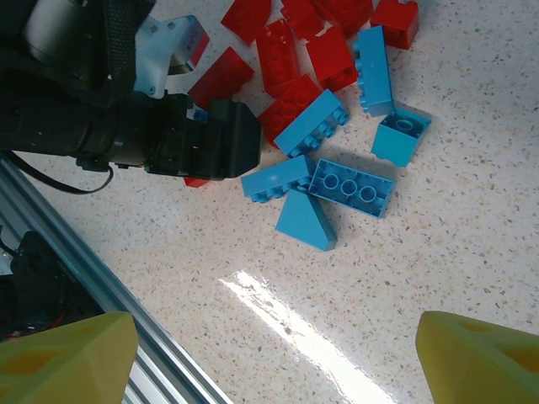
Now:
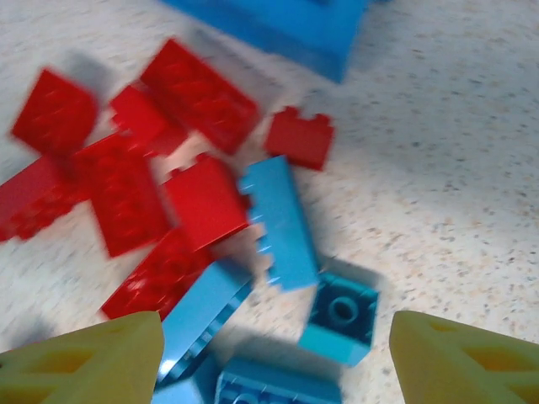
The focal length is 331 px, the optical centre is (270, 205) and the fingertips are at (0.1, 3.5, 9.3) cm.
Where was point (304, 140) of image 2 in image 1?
[397, 16]
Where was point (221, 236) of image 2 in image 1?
[334, 73]
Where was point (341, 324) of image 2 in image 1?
[401, 129]
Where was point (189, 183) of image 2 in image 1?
[320, 43]
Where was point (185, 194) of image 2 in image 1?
[316, 49]
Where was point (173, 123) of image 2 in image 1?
[316, 10]
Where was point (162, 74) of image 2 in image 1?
out of view
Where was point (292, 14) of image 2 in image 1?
out of view
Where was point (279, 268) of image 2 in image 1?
[367, 95]
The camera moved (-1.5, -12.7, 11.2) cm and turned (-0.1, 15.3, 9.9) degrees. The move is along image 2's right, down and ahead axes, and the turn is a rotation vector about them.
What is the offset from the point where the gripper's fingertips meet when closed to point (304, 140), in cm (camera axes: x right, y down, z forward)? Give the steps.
In image 1: (397, 16)
Lens distortion: small
With the camera's turn undone = (397, 16) rotated by (0.1, -15.3, -9.9) degrees = (272, 14)
Disparity in y = 14 - 140 = -126 px
Pixels from centre = 14 - 205 = -191 px
Depth = (focal length * move down - pixels from centre * move ahead) / disparity = (331 * (-12.7) - (-191) * 11.2) / (-126) = (-4203.7 - (-2139.2)) / (-126) = -2064.5 / (-126) = 16.4 cm
Right of the camera = (x - centre x) * depth / focal length = (304 - 270) * 16.4 / 331 = 1.7 cm
Down from the camera = (y - centre y) * depth / focal length = (140 - 205) * 16.4 / 331 = -3.2 cm
Offset = (right, down, depth) - fingertips = (1.7, -3.2, 16.4) - (0.1, 3.5, 9.3) = (1.6, -6.7, 7.1) cm
If I closed now, would that point be between the fingertips? no
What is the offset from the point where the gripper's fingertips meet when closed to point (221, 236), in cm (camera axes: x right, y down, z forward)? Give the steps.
In image 1: (334, 73)
Lens distortion: small
With the camera's turn undone = (334, 73) rotated by (0.1, -15.3, -9.9) degrees = (222, 72)
Disparity in y = 72 - 236 = -164 px
Pixels from centre = 72 - 205 = -133 px
Depth = (focal length * move down - pixels from centre * move ahead) / disparity = (331 * (-12.7) - (-133) * 11.2) / (-164) = (-4203.7 - (-1489.6)) / (-164) = -2714.1 / (-164) = 16.5 cm
Right of the camera = (x - centre x) * depth / focal length = (221 - 270) * 16.5 / 331 = -2.4 cm
Down from the camera = (y - centre y) * depth / focal length = (236 - 205) * 16.5 / 331 = 1.5 cm
Offset = (right, down, depth) - fingertips = (-2.4, 1.5, 16.5) - (0.1, 3.5, 9.3) = (-2.5, -2.0, 7.2) cm
If I closed now, would that point be between the fingertips? no
